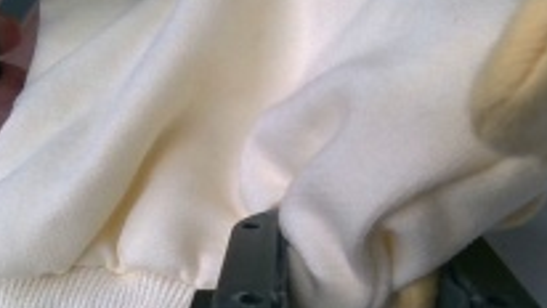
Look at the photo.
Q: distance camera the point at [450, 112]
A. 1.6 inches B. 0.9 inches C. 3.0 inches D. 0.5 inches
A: C.
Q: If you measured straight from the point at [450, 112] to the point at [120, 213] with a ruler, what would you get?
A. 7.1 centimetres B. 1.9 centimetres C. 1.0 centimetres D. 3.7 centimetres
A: A.
